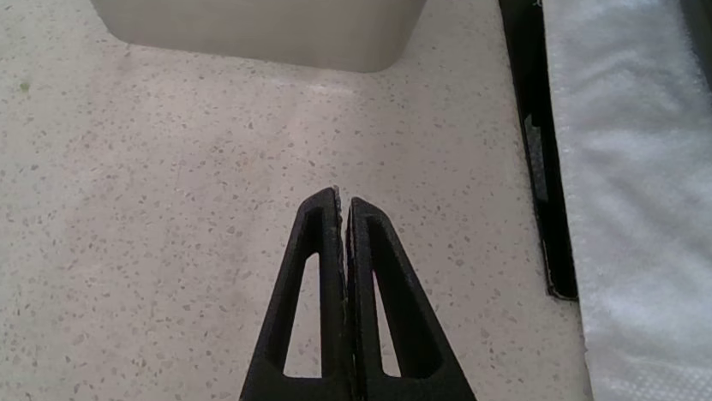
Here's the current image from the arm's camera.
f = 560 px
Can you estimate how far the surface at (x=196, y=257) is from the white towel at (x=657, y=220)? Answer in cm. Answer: about 24.1 cm
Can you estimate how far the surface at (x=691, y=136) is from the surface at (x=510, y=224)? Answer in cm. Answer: about 12.3 cm
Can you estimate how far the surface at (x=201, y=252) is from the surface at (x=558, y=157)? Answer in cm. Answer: about 20.5 cm
